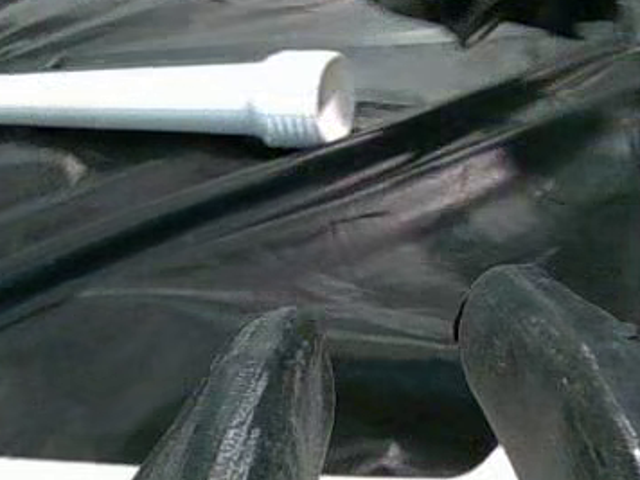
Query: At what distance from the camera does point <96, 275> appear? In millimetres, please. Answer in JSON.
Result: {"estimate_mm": 323}
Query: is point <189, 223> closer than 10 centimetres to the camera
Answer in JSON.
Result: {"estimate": false}
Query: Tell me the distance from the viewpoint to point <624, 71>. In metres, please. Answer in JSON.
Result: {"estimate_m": 0.352}
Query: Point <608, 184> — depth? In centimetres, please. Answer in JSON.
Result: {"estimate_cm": 30.2}
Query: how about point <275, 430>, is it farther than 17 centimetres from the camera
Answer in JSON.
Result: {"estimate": false}
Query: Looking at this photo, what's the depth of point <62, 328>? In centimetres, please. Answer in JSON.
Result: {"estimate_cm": 30.5}
